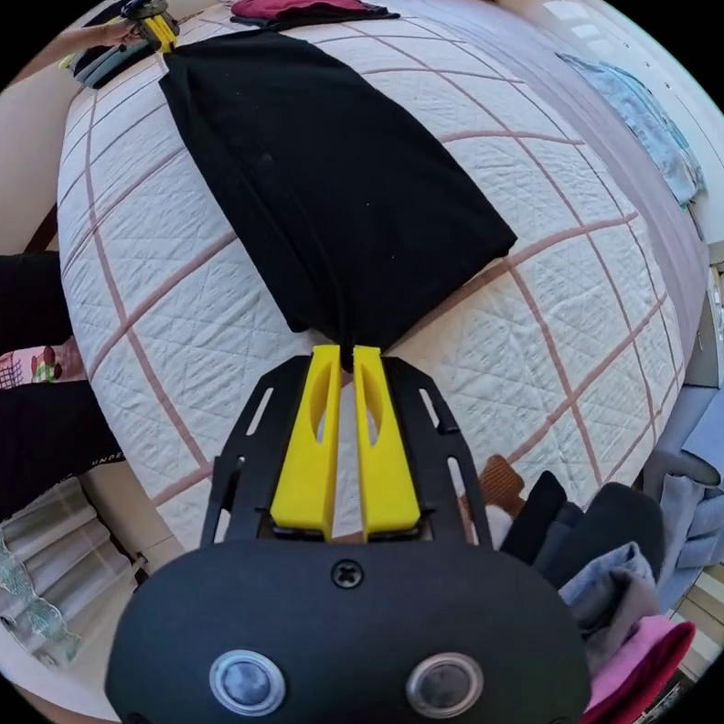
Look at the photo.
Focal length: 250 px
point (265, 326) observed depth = 24.6 cm
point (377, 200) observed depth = 23.2 cm
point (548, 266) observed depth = 28.3 cm
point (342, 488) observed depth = 23.9 cm
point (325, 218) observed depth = 23.2 cm
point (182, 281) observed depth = 23.8 cm
